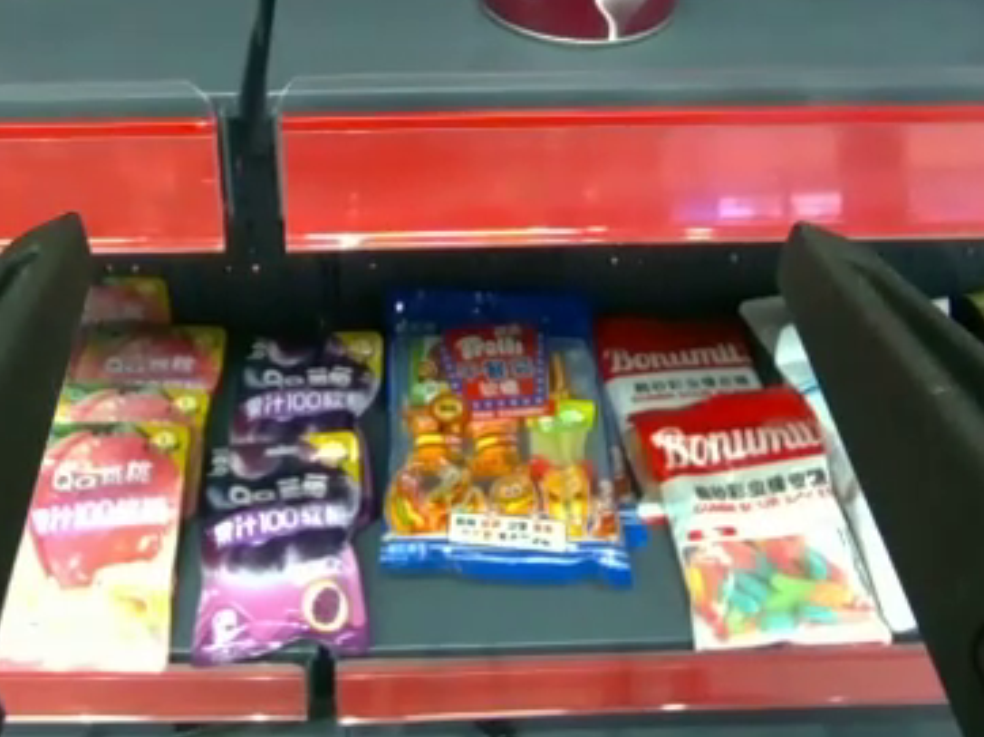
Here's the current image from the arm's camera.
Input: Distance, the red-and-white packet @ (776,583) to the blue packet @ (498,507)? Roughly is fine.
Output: 19 cm
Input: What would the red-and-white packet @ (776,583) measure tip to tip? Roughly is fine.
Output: 17 cm
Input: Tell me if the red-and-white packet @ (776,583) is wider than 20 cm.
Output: no
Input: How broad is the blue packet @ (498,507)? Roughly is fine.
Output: 16 cm
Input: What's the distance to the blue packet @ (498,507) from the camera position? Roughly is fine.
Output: 60 cm
